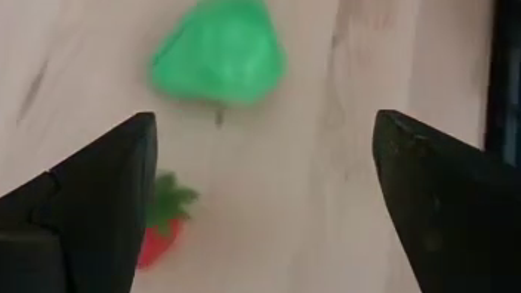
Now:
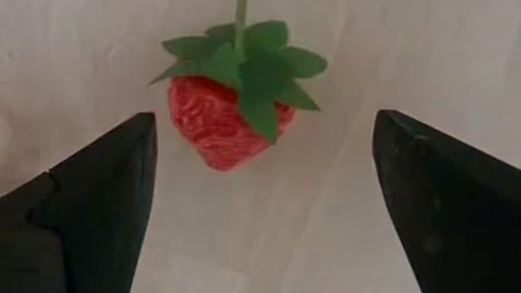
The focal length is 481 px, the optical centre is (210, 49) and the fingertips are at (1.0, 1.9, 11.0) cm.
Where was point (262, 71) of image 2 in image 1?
[163, 201]
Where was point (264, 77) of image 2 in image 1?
[164, 204]
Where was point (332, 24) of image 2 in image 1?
[204, 170]
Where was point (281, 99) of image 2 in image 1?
[172, 218]
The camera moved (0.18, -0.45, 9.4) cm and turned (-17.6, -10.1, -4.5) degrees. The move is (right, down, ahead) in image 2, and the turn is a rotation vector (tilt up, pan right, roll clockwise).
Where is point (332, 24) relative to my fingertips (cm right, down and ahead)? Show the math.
Same point in image 1: (204, 170)
Lens distortion: small
Corrected for the turn = (204, 170) rotated by (17.6, 10.1, 4.5) degrees = (285, 23)
Parallax in x = 285 - 332 = -47 px
Pixels from centre = 285 - 210 = 75 px
Depth = (focal length × move right - pixels from centre × move ahead) / parallax = (481 × 0.18 - 75 × 9.4) / (-47) = (86.58 - 705) / (-47) = -618.42 / (-47) = 13.2 cm
Right of the camera = (x - centre x) × depth / focal length = (332 - 210) × 13.2 / 481 = 3.3 cm
Down from the camera = (y - centre y) × depth / focal length = (24 - 49) × 13.2 / 481 = -0.7 cm
From the fingertips = (right, down, depth) - fingertips = (3.3, -0.7, 13.2) - (1.0, 1.9, 11.0) = (2.3, -2.6, 2.2) cm
Would closing now pinch that exact spot? no
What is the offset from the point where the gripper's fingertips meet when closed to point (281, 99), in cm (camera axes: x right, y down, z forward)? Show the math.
Same point in image 1: (172, 218)
Lens distortion: small
Corrected for the turn = (172, 218) rotated by (17.6, 10.1, 4.5) degrees = (251, 64)
Parallax in y = 64 - 99 = -35 px
Pixels from centre = 64 - 49 = 15 px
Depth = (focal length × move down - pixels from centre × move ahead) / parallax = (481 × (-0.45) - 15 × 9.4) / (-35) = (-216.45 - 141) / (-35) = -357.45 / (-35) = 10.2 cm
Right of the camera = (x - centre x) × depth / focal length = (281 - 210) × 10.2 / 481 = 1.5 cm
Down from the camera = (y - centre y) × depth / focal length = (99 - 49) × 10.2 / 481 = 1.1 cm
From the fingertips = (right, down, depth) - fingertips = (1.5, 1.1, 10.2) - (1.0, 1.9, 11.0) = (0.5, -0.8, -0.8) cm
Would closing now pinch that exact spot? maybe
